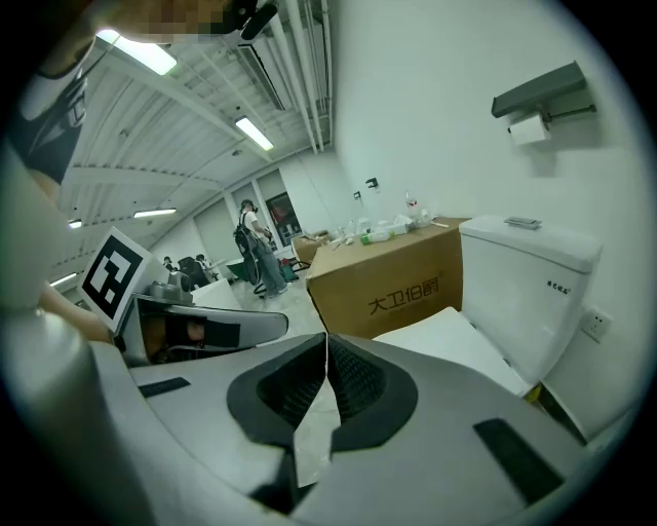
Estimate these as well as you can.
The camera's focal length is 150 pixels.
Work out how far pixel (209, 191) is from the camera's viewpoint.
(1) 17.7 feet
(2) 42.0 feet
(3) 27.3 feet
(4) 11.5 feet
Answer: (4)
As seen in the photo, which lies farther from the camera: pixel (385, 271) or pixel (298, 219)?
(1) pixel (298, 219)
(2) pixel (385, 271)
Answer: (1)
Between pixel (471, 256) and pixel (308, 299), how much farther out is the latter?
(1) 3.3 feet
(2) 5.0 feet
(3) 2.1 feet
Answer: (2)
